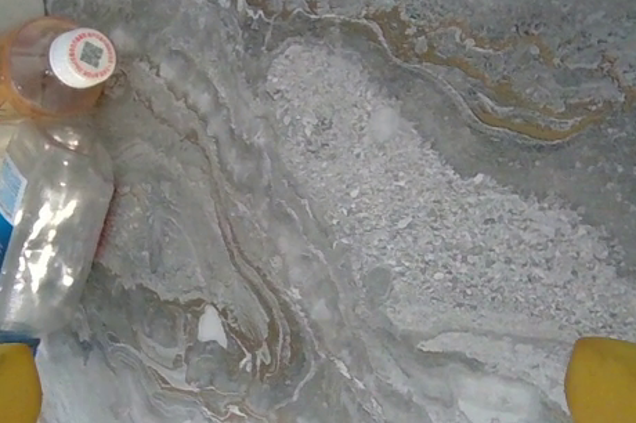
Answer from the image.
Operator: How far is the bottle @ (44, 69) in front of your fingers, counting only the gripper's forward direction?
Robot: Roughly 0.218 m.
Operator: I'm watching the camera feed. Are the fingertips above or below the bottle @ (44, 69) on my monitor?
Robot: Below.
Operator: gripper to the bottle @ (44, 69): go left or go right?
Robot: Left.
